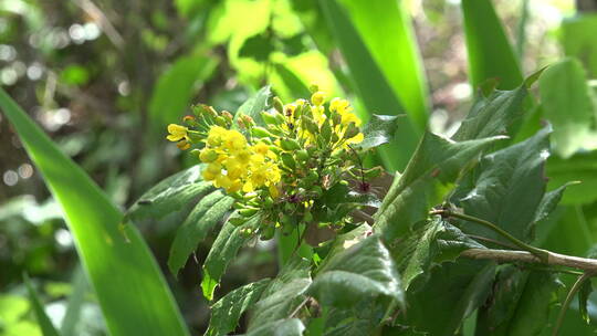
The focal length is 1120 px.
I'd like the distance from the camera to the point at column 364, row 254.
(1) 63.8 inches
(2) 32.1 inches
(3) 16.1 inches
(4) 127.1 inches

(3)

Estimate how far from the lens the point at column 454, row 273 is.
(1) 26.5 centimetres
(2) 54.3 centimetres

(2)

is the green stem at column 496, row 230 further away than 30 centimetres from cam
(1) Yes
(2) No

(1)

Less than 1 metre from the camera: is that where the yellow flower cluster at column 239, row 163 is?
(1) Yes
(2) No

(1)

